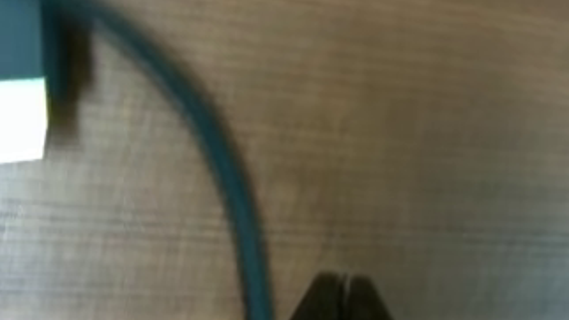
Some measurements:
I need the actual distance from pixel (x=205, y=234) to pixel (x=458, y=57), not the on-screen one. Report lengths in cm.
7.3 centimetres
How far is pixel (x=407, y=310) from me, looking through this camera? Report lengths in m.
0.133 metres
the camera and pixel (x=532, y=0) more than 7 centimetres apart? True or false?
true
